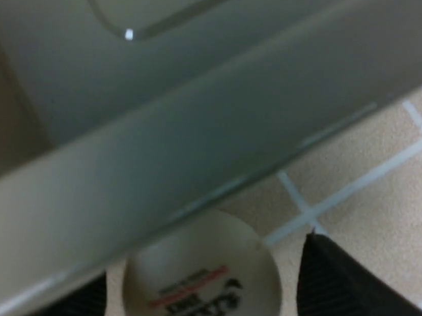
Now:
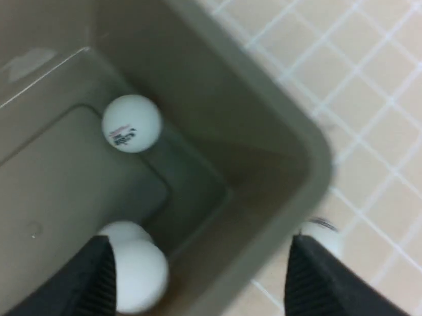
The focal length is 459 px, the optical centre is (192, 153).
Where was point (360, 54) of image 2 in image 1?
out of view
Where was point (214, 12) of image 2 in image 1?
out of view
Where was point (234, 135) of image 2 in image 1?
out of view
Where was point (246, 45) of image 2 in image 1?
out of view
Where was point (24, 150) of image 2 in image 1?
out of view
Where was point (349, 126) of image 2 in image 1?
out of view
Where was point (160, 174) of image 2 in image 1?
out of view
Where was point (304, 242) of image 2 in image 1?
on the gripper
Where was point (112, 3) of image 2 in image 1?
out of view
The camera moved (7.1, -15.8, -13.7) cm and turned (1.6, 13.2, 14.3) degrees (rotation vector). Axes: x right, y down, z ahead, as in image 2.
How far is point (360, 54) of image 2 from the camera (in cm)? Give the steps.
In image 1: out of view, so can't triangulate
Estimated depth ≈ 41.3 cm
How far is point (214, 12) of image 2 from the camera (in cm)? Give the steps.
In image 1: out of view, so can't triangulate
Estimated depth ≈ 39.9 cm
